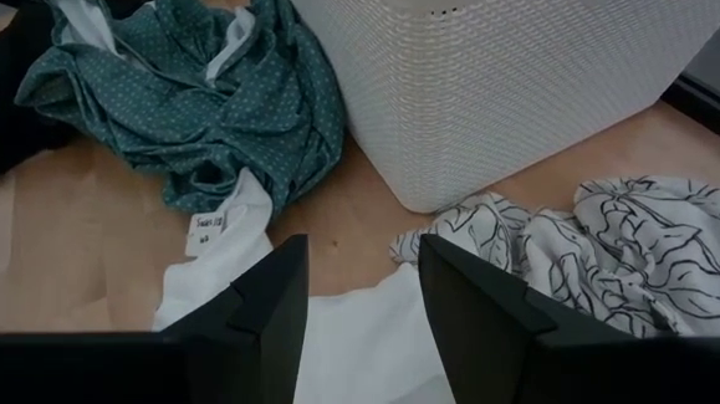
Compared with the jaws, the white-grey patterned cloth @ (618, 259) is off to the right.
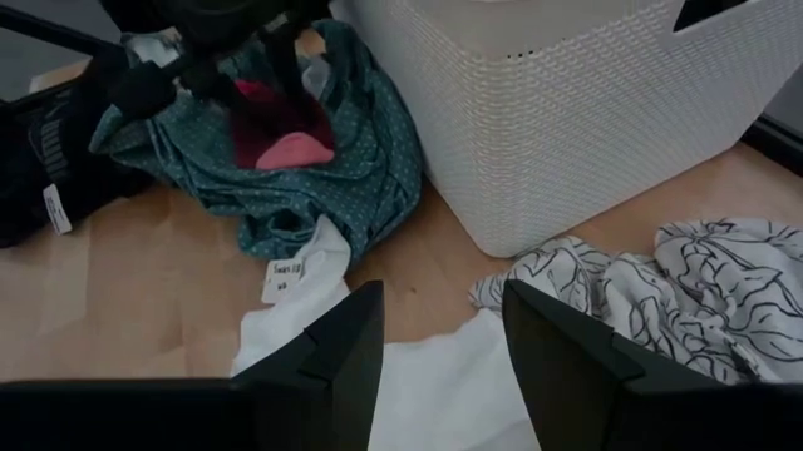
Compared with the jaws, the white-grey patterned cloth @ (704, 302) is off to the right.
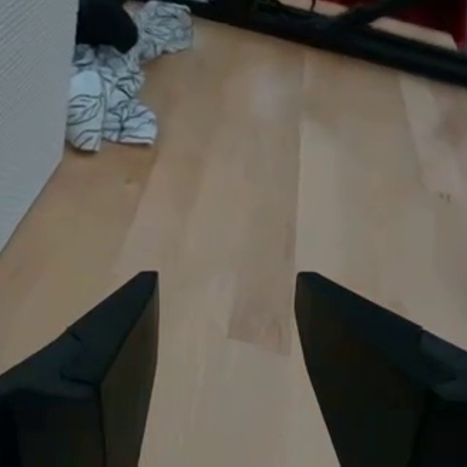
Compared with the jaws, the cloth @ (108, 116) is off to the left.
